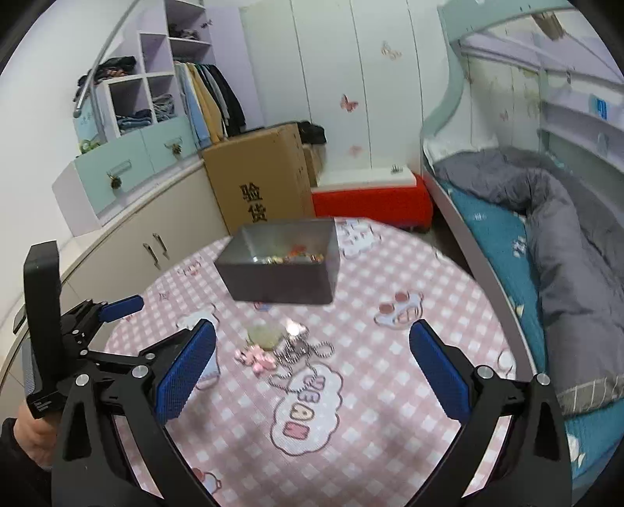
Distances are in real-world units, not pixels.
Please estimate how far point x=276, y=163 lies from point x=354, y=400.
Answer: about 103.9 centimetres
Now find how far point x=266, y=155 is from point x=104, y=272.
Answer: about 82.8 centimetres
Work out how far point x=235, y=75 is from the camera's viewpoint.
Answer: about 128.0 centimetres
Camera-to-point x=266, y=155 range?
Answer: about 102.2 centimetres
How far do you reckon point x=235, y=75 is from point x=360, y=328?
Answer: about 177.8 centimetres
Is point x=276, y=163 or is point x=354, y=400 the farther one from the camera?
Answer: point x=276, y=163
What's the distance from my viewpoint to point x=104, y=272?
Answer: about 57.7 centimetres
